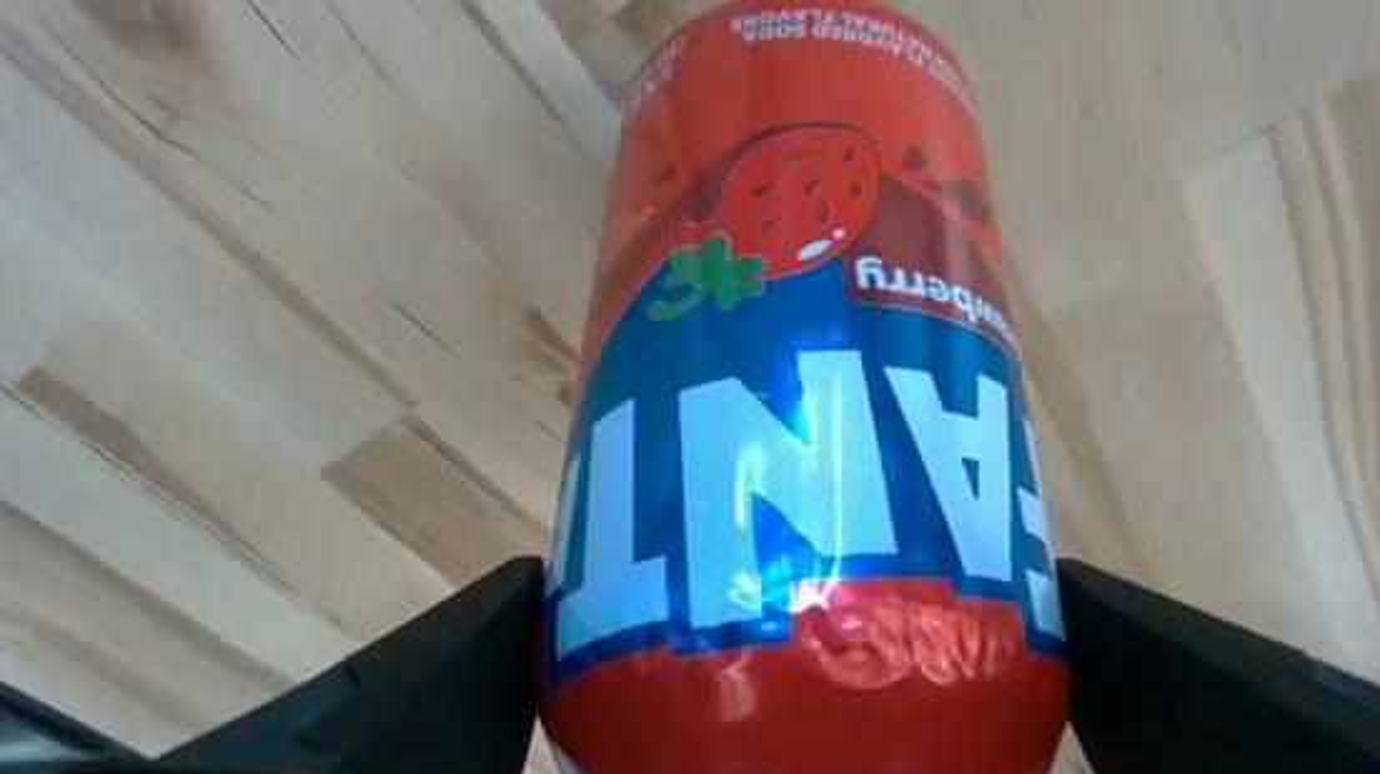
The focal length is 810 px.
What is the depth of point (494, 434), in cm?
21.4
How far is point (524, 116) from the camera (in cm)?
16.3
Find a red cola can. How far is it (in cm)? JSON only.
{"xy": [807, 639], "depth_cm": 7.7}
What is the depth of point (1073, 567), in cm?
10.1
